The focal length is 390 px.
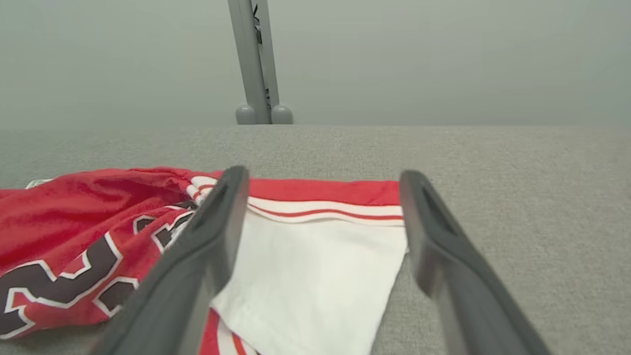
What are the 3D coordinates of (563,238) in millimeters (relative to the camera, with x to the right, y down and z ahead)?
(172, 42, 261)

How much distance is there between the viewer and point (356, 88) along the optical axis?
0.687m

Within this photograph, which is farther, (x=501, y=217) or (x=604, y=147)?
(x=604, y=147)

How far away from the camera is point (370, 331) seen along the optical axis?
0.208 meters

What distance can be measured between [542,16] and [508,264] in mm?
492

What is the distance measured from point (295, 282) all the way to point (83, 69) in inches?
28.87

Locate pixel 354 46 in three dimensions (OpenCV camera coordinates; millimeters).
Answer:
(65, -223, 639)

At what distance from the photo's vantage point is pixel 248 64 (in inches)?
27.23

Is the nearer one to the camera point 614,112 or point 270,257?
point 270,257

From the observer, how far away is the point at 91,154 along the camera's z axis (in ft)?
1.317

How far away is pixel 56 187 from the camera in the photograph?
26.8cm

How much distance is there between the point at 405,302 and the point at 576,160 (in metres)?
0.235

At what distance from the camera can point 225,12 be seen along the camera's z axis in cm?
63.5

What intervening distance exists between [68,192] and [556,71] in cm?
68.6

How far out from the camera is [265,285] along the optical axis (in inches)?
8.64

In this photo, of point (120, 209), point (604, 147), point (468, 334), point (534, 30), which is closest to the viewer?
point (468, 334)

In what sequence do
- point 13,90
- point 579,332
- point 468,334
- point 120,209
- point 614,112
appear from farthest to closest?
point 13,90 → point 614,112 → point 120,209 → point 579,332 → point 468,334

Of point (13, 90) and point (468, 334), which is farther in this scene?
point (13, 90)

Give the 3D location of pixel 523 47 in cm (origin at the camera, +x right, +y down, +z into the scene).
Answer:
(33.3, -20.9, 59.4)

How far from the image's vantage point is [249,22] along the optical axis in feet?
2.122

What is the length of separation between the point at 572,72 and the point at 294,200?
572 millimetres

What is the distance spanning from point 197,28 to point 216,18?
0.135 ft

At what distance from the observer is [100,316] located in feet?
0.712
